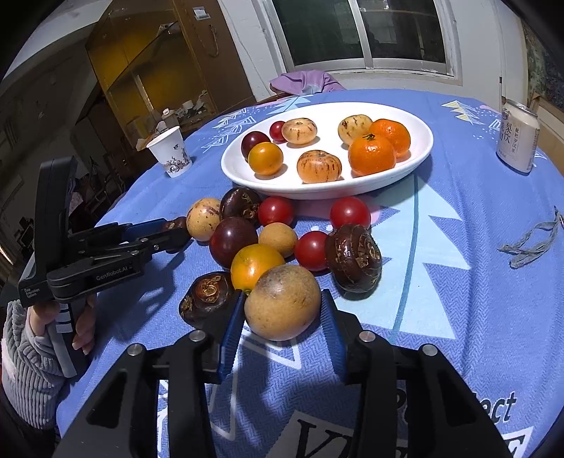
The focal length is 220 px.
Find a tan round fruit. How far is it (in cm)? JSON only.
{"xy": [282, 304], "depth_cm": 10.0}
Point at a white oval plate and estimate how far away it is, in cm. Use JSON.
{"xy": [324, 119], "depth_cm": 30.7}
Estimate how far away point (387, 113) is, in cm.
24.9
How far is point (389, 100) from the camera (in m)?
0.358
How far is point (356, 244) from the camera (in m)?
0.115
